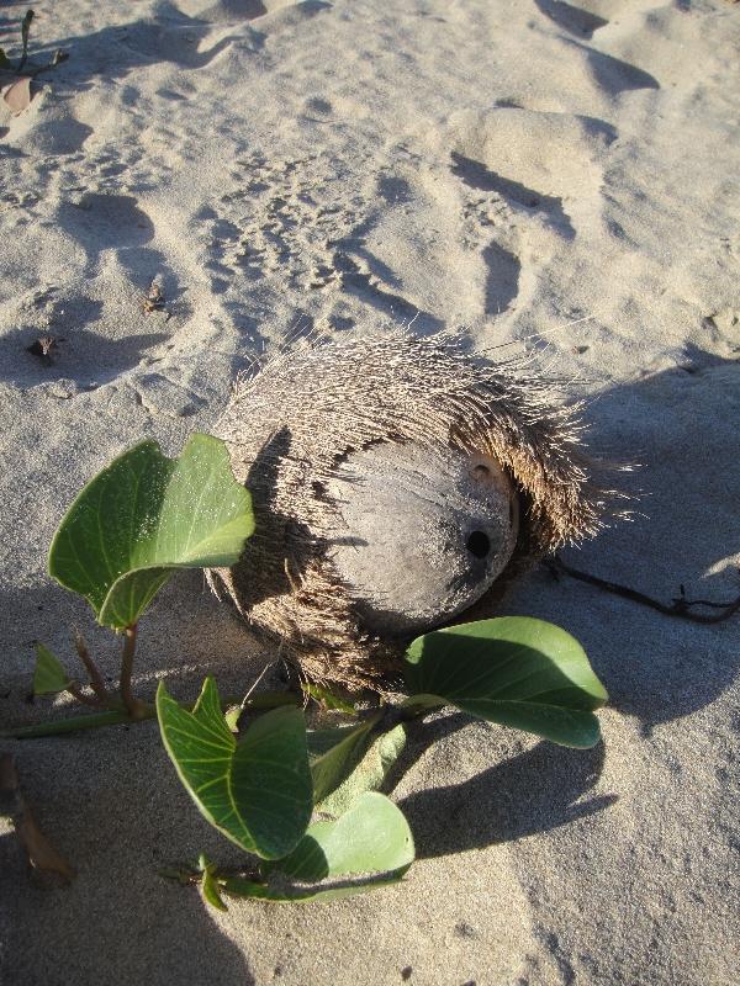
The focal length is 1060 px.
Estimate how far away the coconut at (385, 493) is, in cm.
48.8
